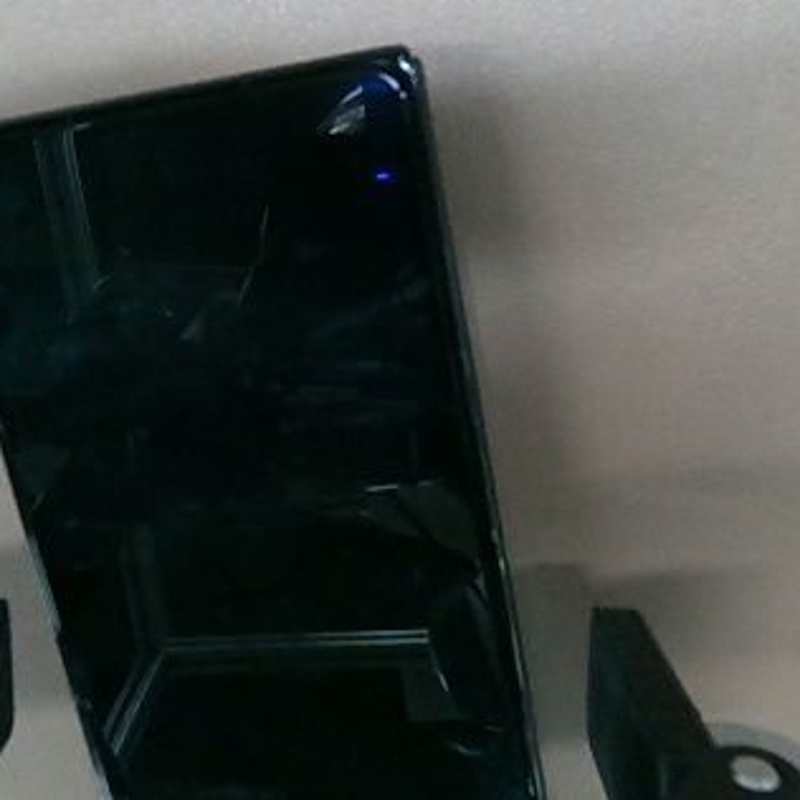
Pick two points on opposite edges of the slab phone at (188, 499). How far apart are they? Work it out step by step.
Actual span ≈ 6.6 cm
Edge pixels: (23, 529), (487, 447)
Span in pixels = √((487 - 23)² + (529 - 447)²) = 471 px
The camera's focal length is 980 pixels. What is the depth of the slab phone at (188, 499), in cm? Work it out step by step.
Distance from the camera = focal length · actual span / span in pixels = 980 · 6.6 / 471 = 13.7 cm
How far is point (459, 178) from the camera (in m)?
0.141
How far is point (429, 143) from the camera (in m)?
0.122
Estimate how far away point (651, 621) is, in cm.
15.8
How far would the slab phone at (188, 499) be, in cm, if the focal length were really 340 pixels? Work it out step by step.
Distance from the camera = focal length · actual span / span in pixels = 340 · 6.6 / 471 = 4.8 cm
